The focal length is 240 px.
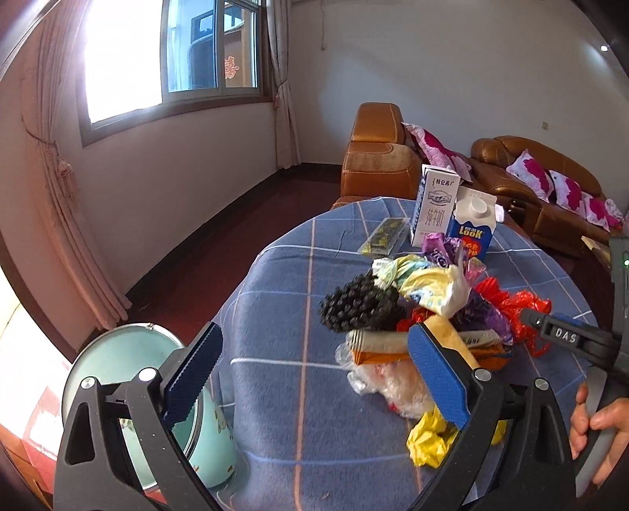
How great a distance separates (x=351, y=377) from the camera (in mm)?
189

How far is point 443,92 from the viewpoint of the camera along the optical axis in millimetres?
1789

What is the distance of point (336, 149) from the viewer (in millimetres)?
2466

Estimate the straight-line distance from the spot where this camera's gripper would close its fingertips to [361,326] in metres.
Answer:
0.038

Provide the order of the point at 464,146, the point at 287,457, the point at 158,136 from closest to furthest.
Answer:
the point at 287,457 < the point at 158,136 < the point at 464,146

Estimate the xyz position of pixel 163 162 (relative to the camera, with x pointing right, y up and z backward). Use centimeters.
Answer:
(-83.2, 52.9, -107.1)

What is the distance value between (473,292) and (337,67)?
2633mm

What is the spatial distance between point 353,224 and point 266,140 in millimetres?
2058

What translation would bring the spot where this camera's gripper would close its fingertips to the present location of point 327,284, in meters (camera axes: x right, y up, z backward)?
(0.016, 0.002, -0.171)

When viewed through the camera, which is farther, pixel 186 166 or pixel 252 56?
pixel 252 56

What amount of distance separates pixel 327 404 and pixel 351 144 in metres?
1.236

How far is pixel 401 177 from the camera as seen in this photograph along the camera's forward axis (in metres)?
1.049

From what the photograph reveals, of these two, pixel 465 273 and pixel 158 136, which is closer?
pixel 465 273

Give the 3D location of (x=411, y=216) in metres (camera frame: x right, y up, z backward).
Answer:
(0.189, 0.082, -0.444)

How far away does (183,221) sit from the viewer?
4.399 feet

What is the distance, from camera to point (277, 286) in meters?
0.293

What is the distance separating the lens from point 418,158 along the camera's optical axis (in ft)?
3.810

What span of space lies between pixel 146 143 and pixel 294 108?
71.14 inches

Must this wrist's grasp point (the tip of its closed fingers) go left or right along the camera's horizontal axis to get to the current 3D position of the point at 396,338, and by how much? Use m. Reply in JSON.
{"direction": "right", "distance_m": 0.065}

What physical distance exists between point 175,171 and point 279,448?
1454 millimetres

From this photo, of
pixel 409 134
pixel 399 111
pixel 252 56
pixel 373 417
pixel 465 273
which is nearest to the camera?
pixel 373 417

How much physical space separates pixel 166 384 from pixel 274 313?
0.650 ft

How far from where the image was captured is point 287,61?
5.928ft

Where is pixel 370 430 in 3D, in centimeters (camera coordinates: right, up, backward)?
(4.5, -13.9, -15.6)

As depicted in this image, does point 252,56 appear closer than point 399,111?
No

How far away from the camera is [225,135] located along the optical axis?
152.1 cm

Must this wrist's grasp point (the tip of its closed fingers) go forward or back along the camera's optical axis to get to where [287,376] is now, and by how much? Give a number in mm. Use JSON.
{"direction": "forward", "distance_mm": 67}
